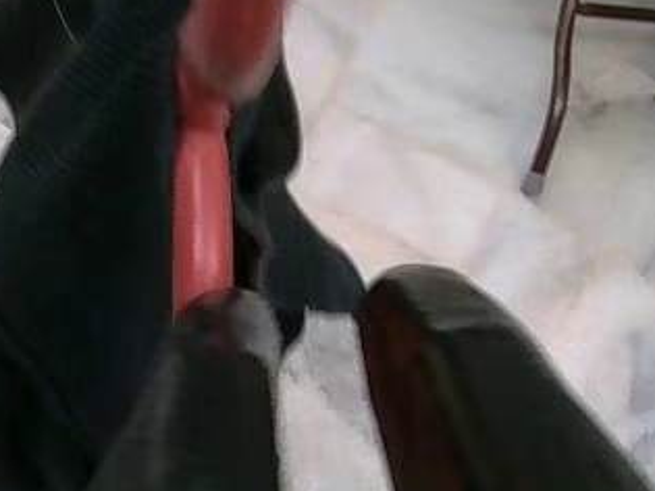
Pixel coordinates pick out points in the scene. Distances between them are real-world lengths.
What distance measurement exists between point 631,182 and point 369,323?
1.13 m

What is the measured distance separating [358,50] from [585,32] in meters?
0.35

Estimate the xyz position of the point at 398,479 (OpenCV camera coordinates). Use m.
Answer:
(0.007, 0.023, 0.081)

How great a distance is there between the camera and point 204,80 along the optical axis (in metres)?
0.11

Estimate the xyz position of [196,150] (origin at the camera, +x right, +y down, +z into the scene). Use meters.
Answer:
(-0.019, -0.013, 0.118)

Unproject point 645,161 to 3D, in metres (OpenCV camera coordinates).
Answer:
(0.423, -0.109, 1.177)

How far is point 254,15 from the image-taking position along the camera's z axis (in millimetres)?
107

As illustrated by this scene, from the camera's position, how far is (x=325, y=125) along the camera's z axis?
1026mm

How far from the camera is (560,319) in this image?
1.03 metres

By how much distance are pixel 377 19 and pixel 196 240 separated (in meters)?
1.04

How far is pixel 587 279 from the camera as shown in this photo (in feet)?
3.50

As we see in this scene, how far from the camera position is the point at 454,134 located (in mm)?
1084

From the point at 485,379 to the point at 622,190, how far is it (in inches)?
44.69

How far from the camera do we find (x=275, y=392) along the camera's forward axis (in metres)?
0.08

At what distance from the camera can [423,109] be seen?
3.554ft

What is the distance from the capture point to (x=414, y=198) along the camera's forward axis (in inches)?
40.49
